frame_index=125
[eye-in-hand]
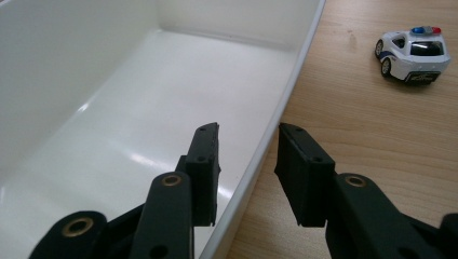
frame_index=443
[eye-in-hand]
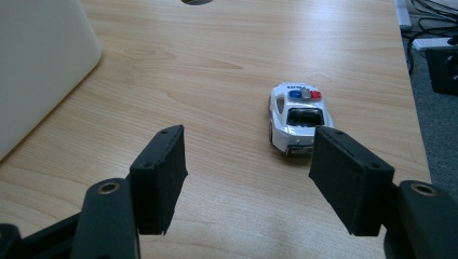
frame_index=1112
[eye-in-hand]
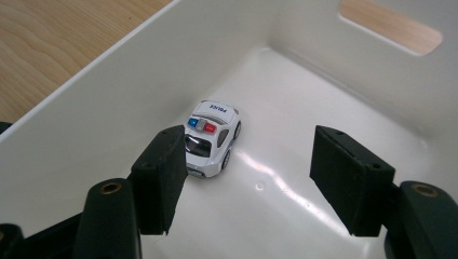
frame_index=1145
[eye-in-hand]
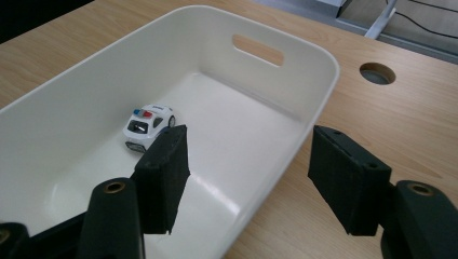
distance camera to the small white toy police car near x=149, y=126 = 245 mm.
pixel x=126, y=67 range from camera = 255 mm.
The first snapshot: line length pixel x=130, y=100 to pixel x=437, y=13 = 344 mm.
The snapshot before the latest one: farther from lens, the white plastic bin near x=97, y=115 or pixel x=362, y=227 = The white plastic bin near x=97, y=115.
